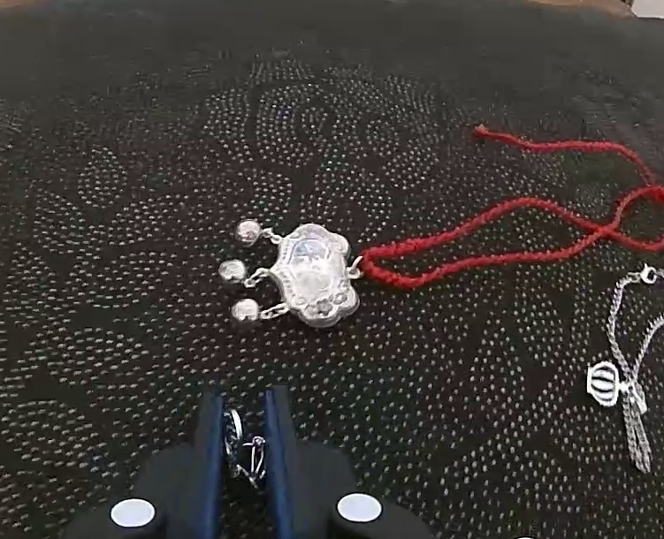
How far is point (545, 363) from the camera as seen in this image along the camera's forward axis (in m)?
0.150

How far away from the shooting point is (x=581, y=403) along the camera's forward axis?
0.471 feet

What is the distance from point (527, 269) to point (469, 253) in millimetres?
21

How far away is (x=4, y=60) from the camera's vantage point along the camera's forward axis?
214 millimetres

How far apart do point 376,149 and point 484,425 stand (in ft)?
0.344

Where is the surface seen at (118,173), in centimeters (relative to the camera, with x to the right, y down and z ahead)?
(-7.3, -3.4, 17.4)

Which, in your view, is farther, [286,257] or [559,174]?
[559,174]

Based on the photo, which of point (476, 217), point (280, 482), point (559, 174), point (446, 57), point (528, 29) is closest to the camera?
point (280, 482)

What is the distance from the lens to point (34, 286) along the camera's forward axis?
0.144 meters

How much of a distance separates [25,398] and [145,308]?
4.3 cm

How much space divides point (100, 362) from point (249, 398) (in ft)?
0.136

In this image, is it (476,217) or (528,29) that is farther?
(528,29)

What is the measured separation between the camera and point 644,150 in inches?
8.72

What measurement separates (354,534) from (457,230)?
0.115m

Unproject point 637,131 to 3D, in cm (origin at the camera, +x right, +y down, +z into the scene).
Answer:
(15.3, -6.6, 23.0)

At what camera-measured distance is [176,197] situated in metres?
0.171

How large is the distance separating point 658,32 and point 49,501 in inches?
17.41

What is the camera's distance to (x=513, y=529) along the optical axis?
0.396 feet

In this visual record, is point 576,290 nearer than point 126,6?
Yes

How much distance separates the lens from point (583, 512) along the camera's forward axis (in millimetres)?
124

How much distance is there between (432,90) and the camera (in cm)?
22.2

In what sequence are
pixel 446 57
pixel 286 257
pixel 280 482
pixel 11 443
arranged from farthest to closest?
pixel 446 57 → pixel 286 257 → pixel 11 443 → pixel 280 482

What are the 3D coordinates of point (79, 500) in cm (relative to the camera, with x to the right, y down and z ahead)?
(-5.9, 5.6, 11.1)
